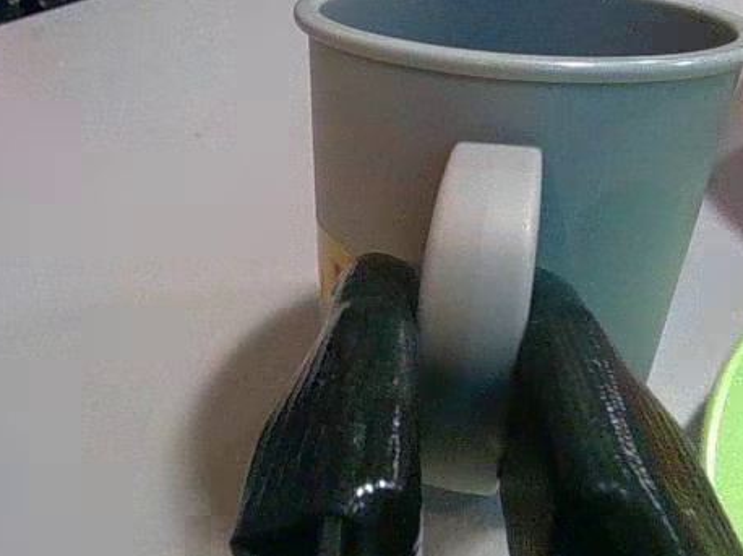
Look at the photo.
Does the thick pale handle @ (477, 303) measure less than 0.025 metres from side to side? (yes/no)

Yes

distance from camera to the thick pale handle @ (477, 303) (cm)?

7.1 centimetres

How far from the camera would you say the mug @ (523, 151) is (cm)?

9.0 centimetres

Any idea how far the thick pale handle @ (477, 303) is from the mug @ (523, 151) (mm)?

28 millimetres

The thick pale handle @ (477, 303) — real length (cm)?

4.6 centimetres

